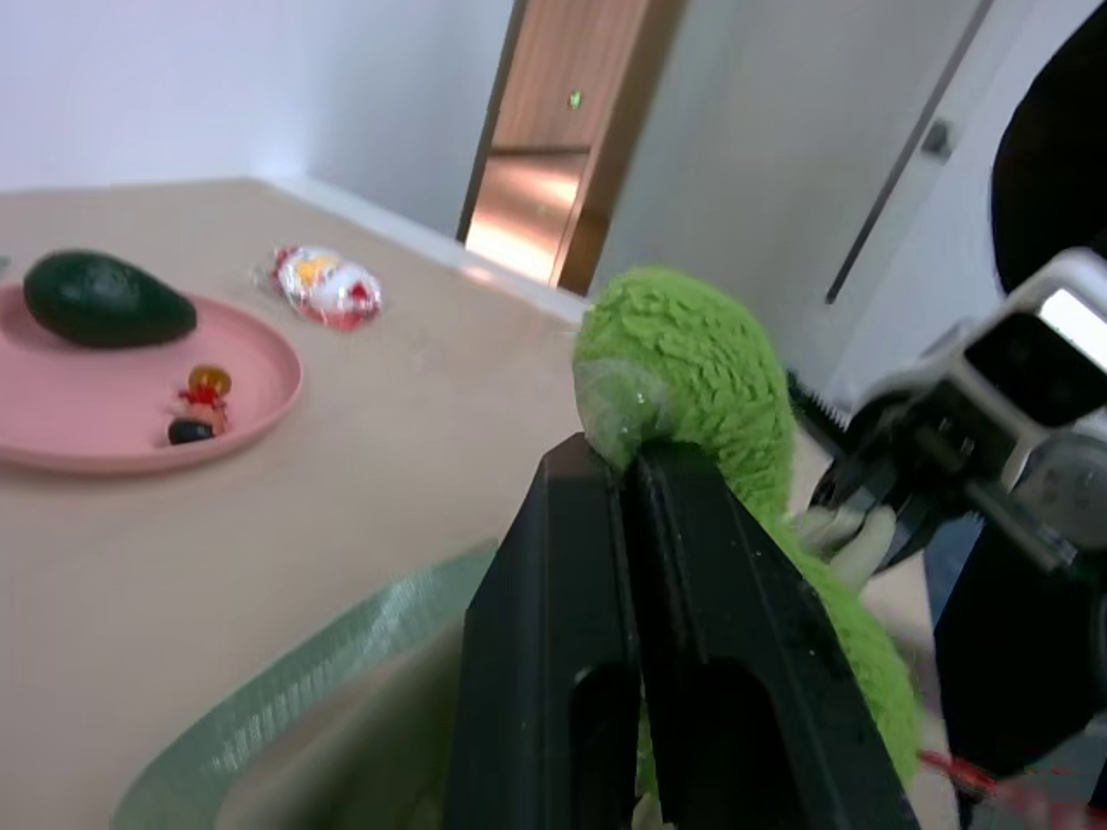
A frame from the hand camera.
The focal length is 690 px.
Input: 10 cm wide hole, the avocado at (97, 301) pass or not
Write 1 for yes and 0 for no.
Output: 1
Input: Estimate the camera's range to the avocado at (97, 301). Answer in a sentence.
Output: The camera is 35.9 cm from the avocado at (97, 301).
